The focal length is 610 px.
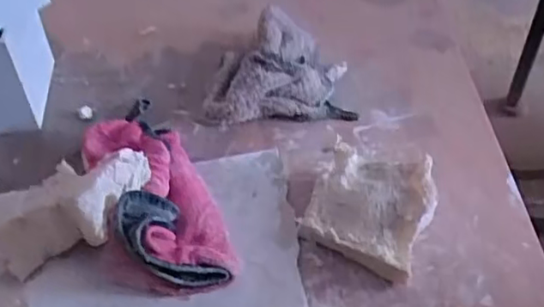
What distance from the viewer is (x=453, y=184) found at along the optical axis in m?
0.544

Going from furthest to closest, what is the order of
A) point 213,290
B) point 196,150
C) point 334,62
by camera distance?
point 334,62, point 196,150, point 213,290

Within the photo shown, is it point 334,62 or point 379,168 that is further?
point 334,62

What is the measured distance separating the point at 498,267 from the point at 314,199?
15.8 cm

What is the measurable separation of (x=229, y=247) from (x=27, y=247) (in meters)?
0.163

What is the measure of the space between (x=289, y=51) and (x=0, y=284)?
355 mm

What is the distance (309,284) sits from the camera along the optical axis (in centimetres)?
48.3

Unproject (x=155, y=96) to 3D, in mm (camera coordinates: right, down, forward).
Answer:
(-125, -61, 664)

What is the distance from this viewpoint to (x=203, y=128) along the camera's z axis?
619 millimetres

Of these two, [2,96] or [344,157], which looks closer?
[344,157]

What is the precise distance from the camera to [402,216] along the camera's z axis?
1.584 feet

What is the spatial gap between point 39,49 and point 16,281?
268mm

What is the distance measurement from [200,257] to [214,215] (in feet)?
0.167

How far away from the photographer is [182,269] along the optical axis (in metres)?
0.466

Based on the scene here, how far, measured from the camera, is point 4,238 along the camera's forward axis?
0.500 m

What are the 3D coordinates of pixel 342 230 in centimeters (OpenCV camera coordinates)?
(5.7, 6.1, 48.4)

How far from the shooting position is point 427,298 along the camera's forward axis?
1.536ft

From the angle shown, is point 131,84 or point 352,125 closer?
point 352,125

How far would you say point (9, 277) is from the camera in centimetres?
49.0

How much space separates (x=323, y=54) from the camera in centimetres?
67.8

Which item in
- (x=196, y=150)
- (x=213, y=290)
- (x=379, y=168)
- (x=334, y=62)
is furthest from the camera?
(x=334, y=62)

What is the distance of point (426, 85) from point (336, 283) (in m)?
0.280

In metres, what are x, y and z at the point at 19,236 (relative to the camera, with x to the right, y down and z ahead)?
(-0.203, 0.067, 0.497)
